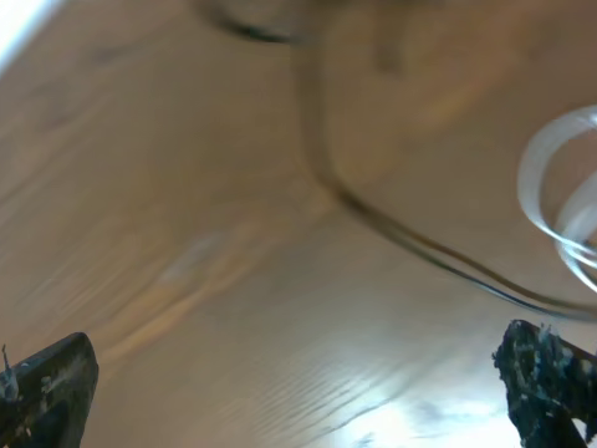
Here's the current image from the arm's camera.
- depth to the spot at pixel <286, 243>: 36.5 centimetres
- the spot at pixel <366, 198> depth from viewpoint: 34.4 centimetres
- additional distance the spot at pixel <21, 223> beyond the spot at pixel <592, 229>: 13.7 centimetres
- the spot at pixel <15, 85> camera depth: 42.9 centimetres
